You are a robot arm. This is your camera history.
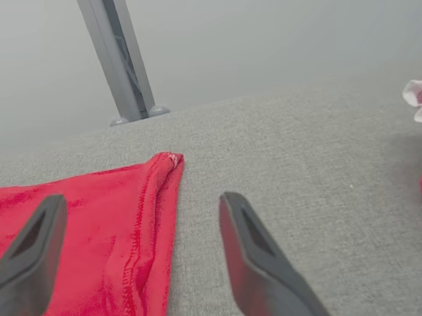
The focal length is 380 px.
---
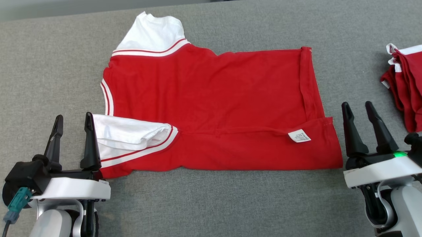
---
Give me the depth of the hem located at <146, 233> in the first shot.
211 mm

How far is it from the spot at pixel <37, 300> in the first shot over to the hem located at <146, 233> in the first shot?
133 mm

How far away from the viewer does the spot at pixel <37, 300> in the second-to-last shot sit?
78 mm

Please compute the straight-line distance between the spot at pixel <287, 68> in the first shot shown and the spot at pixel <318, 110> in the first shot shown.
373 mm

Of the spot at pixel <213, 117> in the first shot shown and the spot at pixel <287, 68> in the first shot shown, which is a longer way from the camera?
the spot at pixel <287, 68> in the first shot shown

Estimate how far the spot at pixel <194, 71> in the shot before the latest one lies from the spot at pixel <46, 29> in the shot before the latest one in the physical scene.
255 mm

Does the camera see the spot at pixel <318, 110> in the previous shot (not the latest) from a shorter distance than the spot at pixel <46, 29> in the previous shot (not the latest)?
yes

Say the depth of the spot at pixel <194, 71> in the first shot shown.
661 mm

